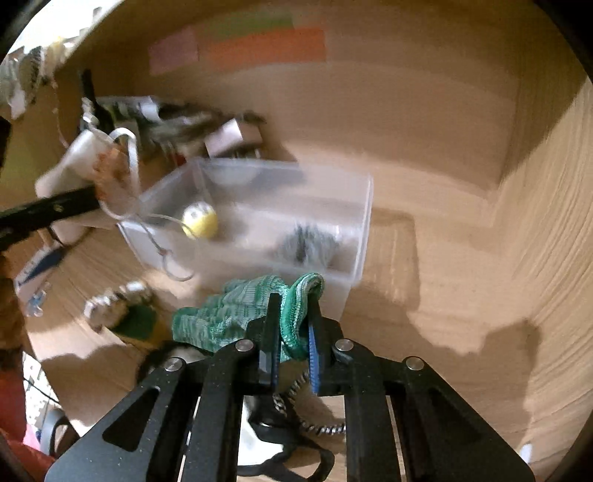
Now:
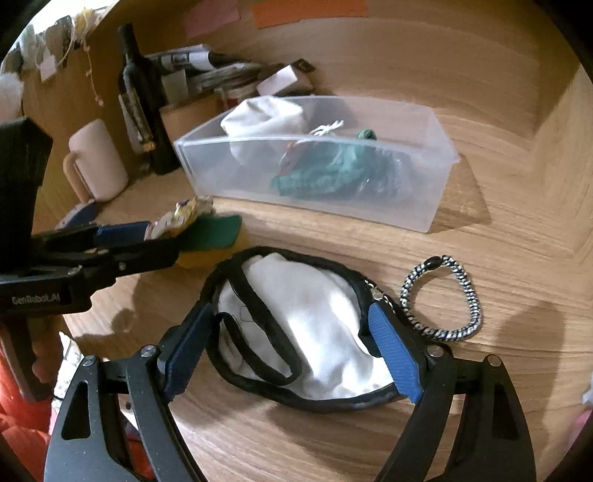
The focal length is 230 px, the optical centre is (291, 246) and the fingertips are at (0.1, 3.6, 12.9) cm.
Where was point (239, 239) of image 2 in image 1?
[154, 335]
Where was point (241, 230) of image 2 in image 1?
[155, 327]
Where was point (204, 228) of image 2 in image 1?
[133, 318]
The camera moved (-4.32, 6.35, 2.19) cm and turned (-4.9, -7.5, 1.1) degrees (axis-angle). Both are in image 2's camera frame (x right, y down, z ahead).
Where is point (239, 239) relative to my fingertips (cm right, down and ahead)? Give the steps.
Match in image 1: (154, 335)
Lens distortion: too large to triangulate
Depth ≈ 15.5 cm
Right of the camera = (x - centre x) × depth / focal length = (239 - 291) × 15.5 / 230 = -3.5 cm
Down from the camera = (y - centre y) × depth / focal length = (239 - 246) × 15.5 / 230 = -0.5 cm
Offset = (right, down, depth) - fingertips = (-3.5, -0.5, 15.5) - (0.1, 3.6, 12.9) = (-3.6, -4.1, 2.6) cm
Between the fingers? no
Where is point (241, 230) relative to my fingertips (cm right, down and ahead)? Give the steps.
Match in image 1: (155, 327)
Lens distortion: too large to triangulate
Depth ≈ 15.8 cm
Right of the camera = (x - centre x) × depth / focal length = (241 - 291) × 15.8 / 230 = -3.4 cm
Down from the camera = (y - centre y) × depth / focal length = (230 - 246) × 15.8 / 230 = -1.1 cm
Offset = (right, down, depth) - fingertips = (-3.4, -1.1, 15.8) - (0.1, 3.6, 12.9) = (-3.5, -4.7, 2.9) cm
Between the fingers? no
